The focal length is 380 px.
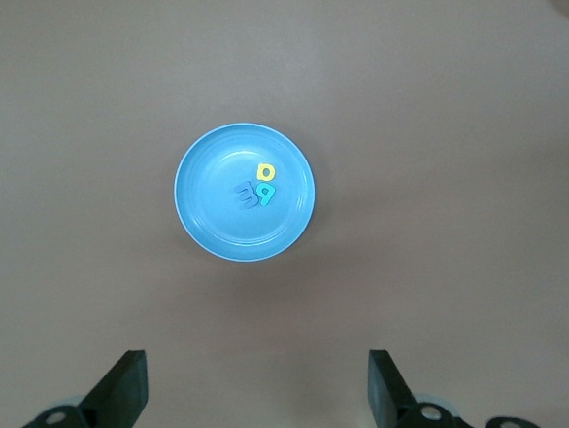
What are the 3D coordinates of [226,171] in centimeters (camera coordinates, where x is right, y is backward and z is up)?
(-8.3, -53.9, 6.0)

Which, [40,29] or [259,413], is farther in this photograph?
[259,413]

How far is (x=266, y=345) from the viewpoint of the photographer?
60.2cm

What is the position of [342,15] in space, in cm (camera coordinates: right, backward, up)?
(7.8, -50.9, 26.9)

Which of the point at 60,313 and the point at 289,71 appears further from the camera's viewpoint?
the point at 60,313

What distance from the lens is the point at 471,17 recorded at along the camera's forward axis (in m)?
0.517

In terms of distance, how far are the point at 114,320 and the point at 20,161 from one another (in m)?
0.269

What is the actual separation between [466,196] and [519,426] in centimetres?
52.6

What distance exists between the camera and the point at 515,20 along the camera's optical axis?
52.0cm

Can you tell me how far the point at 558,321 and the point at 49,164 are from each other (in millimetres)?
830

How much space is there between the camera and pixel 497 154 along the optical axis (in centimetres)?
55.7

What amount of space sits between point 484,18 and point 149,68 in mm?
466

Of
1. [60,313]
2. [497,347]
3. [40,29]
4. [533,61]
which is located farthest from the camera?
[497,347]

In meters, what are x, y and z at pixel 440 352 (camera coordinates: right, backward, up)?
(0.257, -0.618, -0.229)

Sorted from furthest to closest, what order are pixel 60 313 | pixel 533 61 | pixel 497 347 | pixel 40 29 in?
pixel 497 347, pixel 60 313, pixel 533 61, pixel 40 29

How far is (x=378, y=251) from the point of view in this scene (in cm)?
57.9

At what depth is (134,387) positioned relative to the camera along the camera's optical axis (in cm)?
13.7

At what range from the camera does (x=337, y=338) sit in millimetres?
604

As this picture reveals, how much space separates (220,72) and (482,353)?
1.985 feet

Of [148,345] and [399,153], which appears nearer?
[399,153]

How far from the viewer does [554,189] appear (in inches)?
22.50

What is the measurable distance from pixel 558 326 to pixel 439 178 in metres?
0.331

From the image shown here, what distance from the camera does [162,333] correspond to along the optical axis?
590 millimetres
